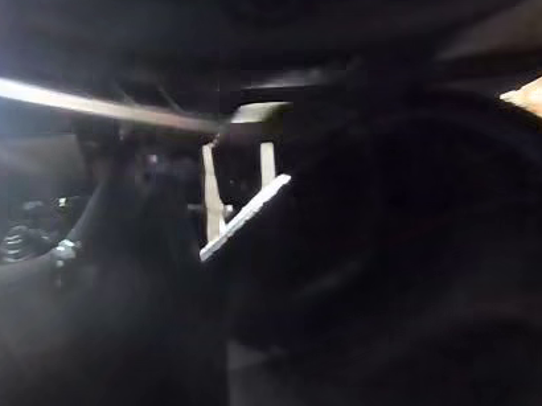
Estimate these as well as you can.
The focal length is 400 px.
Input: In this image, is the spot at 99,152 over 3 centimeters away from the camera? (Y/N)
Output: Y
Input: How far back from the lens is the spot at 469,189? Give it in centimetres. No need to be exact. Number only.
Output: 7
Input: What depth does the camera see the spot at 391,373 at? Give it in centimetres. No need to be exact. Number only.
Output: 7
